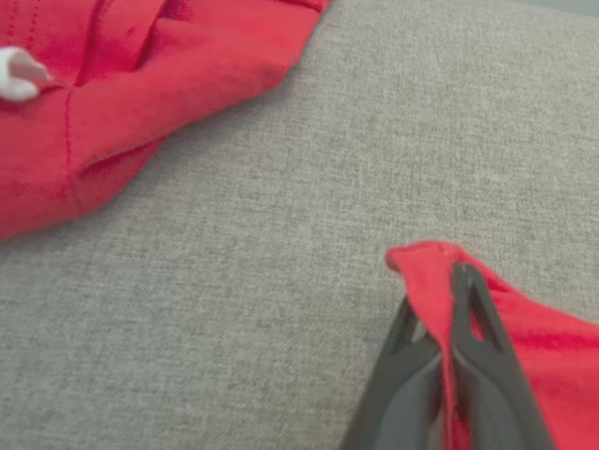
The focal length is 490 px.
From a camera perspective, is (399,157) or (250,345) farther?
(399,157)

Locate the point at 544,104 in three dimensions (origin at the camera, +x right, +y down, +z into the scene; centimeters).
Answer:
(9.0, -4.6, 16.7)

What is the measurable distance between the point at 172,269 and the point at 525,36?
0.538 feet

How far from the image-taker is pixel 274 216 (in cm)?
14.3

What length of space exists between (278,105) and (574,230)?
104mm

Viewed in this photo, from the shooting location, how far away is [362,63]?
0.598 ft

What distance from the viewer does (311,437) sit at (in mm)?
110

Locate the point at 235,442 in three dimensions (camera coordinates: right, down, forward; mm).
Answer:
(-14, 48, 111)

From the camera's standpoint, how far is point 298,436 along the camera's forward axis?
0.110 meters

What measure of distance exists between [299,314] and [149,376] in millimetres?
36

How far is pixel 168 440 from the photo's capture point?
11.3cm

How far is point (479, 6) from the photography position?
8.03 inches

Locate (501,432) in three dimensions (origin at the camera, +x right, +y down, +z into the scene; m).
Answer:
(0.028, 0.030, 0.062)

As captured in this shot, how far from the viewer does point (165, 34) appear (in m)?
0.157

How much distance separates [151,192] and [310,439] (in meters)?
0.082

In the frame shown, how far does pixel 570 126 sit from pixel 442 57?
57 mm

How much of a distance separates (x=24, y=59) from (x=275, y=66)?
61mm

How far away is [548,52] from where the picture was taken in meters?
0.184

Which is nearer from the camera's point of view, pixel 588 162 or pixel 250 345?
pixel 250 345

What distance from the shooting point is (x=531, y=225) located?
0.447 ft
